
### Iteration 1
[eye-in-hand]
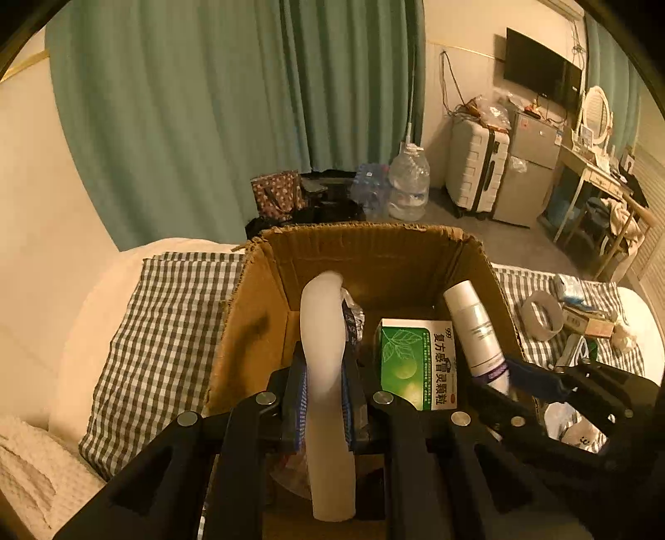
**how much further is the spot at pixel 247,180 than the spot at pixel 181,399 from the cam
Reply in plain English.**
Something like 89.5 cm.

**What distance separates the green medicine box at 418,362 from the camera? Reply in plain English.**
The camera is 20.2 cm from the green medicine box at 418,362.

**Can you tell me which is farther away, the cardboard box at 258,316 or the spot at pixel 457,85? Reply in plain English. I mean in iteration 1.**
Probably the spot at pixel 457,85.


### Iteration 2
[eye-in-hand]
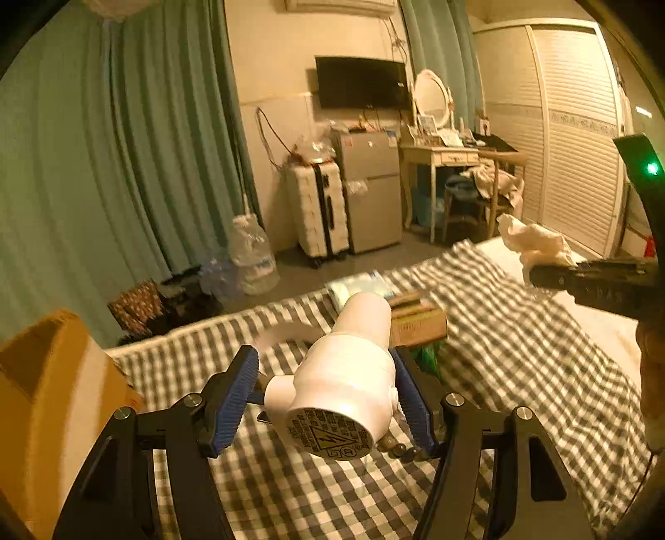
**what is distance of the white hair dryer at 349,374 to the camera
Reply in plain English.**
The depth is 7.7 cm.

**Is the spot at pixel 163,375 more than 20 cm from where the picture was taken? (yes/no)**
yes

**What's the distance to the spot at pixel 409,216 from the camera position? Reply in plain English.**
Around 187.3 cm.

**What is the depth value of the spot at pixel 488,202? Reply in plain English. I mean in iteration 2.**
The camera is 114.9 cm from the spot at pixel 488,202.

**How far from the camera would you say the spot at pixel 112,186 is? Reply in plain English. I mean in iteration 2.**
Roughly 109.3 cm from the viewpoint.


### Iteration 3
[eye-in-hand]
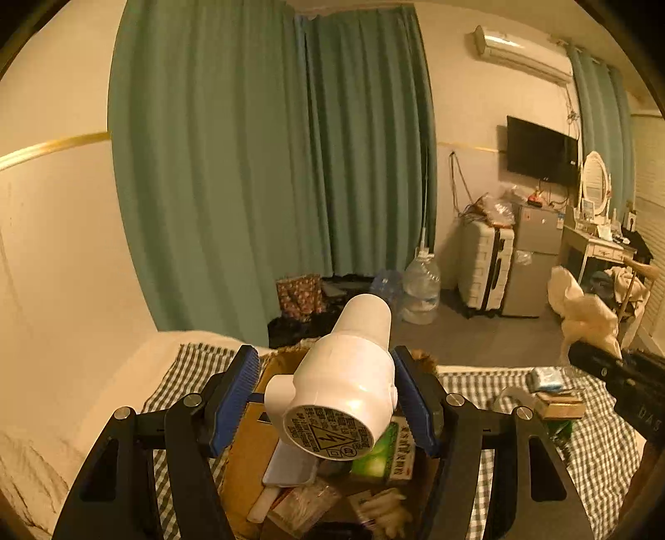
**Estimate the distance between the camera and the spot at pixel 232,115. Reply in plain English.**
It's 83.1 cm away.

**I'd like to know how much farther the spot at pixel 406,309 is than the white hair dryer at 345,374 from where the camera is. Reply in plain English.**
The spot at pixel 406,309 sits 139.7 cm further back.


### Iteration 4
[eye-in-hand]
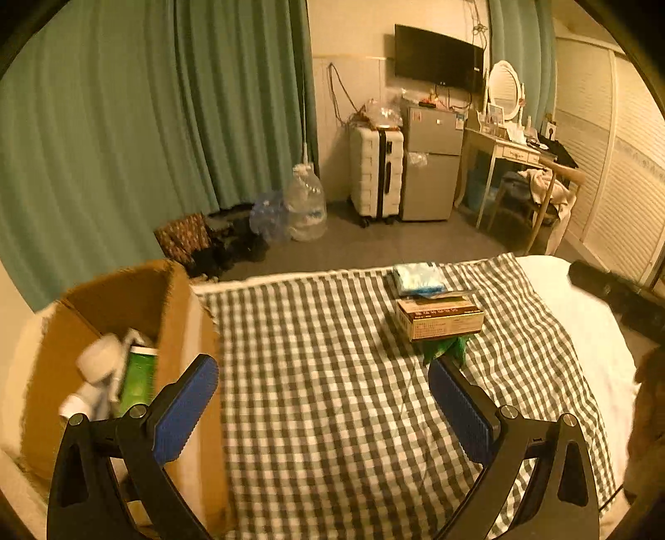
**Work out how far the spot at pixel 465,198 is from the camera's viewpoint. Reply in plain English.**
The camera is 173.5 cm from the spot at pixel 465,198.

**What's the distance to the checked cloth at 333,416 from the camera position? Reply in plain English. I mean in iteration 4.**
24.9 cm from the camera.


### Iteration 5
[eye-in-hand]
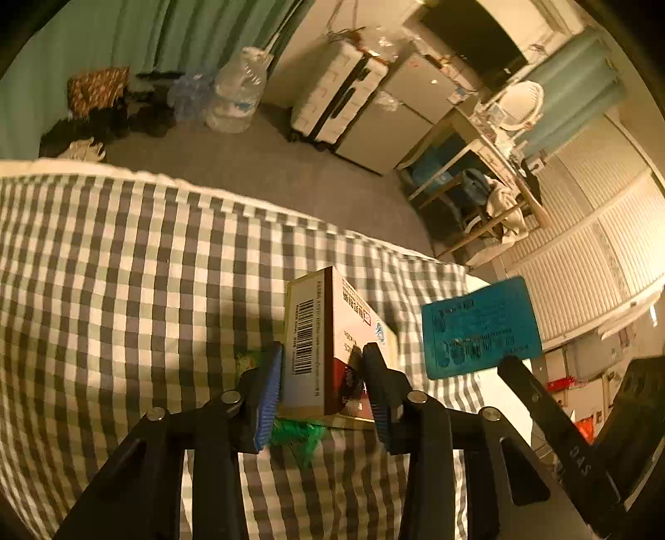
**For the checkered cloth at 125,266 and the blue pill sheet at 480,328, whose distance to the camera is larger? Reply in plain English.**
The blue pill sheet is the farther one.

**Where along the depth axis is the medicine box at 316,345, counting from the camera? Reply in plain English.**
Roughly 11.0 cm from the viewpoint.

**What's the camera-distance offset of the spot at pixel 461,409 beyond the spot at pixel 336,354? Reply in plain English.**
Just about 11.4 cm.

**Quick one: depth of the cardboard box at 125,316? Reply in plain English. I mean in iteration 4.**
25.9 cm from the camera.

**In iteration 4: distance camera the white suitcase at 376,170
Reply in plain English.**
About 132.1 cm.

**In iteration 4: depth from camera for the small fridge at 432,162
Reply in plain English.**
I'd say 129.1 cm.

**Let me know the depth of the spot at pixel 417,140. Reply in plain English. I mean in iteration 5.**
It's 119.1 cm away.

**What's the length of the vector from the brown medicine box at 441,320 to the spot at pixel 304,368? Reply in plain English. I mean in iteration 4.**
My estimate is 16.7 cm.

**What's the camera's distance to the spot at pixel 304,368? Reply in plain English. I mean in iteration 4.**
Somewhere near 29.1 cm.

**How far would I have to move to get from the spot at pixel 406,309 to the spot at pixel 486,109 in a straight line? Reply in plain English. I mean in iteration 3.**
Close to 152.5 cm.

